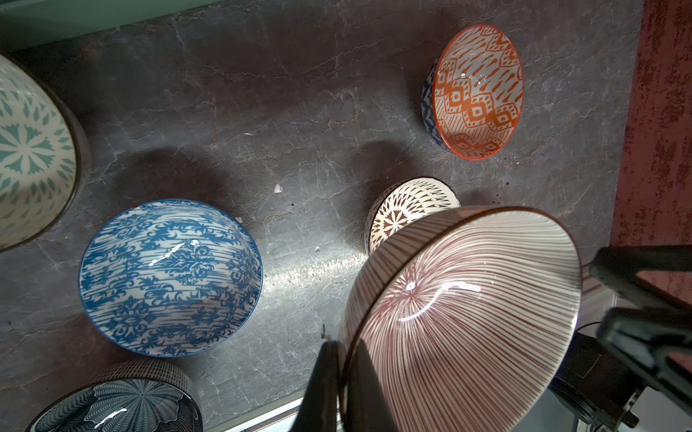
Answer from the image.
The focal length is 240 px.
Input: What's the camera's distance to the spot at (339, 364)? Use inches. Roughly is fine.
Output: ~3in
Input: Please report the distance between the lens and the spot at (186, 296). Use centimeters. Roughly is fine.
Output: ~22cm
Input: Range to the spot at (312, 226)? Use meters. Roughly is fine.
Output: ~0.27m
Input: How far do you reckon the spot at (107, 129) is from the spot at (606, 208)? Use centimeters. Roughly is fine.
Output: ~73cm
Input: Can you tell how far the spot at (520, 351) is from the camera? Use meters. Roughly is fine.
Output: ~0.13m
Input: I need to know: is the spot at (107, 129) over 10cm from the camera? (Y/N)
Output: Y
